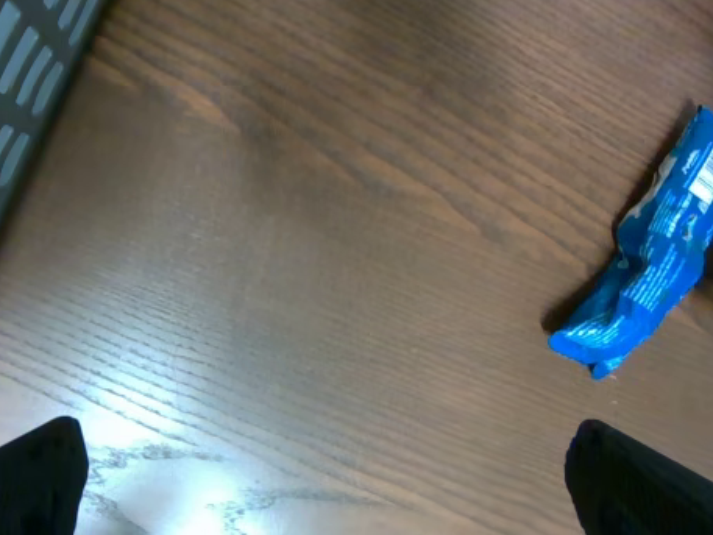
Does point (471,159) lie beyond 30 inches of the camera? no
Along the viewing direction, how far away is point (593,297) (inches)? 13.0
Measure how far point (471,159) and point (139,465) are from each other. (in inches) 10.6
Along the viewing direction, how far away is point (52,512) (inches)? 3.4
